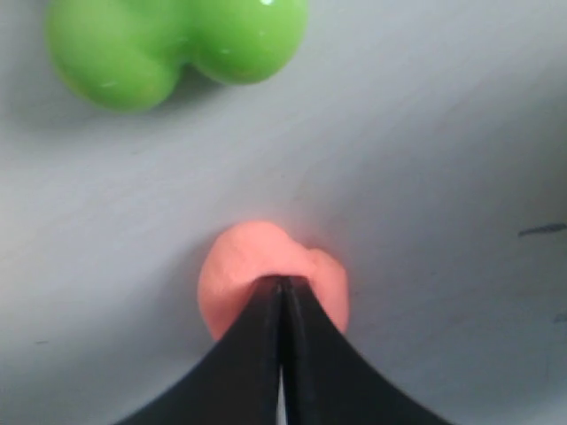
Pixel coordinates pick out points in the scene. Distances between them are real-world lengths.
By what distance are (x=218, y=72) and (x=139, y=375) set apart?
4.32 inches

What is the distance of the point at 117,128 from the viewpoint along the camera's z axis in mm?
120

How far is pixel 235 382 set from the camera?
6.9cm

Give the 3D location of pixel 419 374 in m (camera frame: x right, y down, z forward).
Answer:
(0.045, 0.060, 0.145)

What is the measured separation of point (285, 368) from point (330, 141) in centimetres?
5.9

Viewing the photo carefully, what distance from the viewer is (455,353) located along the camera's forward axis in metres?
0.142

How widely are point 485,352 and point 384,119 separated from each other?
8.4 cm

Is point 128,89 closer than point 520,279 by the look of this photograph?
Yes

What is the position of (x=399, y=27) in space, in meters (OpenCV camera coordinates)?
(0.029, -0.041, 0.109)

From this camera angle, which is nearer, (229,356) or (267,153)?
(229,356)

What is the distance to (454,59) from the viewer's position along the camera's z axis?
0.111 meters

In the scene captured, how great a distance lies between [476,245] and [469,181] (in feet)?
0.066

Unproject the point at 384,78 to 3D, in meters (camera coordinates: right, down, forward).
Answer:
(0.026, -0.030, 0.113)

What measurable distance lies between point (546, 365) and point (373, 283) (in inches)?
2.52

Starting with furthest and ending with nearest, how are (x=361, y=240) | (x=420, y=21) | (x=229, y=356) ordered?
(x=361, y=240)
(x=420, y=21)
(x=229, y=356)

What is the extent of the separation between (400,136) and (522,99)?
0.103 feet

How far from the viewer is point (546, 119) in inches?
4.53

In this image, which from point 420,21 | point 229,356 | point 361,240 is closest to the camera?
point 229,356

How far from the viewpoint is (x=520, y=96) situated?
0.372ft

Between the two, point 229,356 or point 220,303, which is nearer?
point 229,356

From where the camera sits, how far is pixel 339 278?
12.6cm

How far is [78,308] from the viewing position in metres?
0.140

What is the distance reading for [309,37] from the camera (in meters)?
0.110
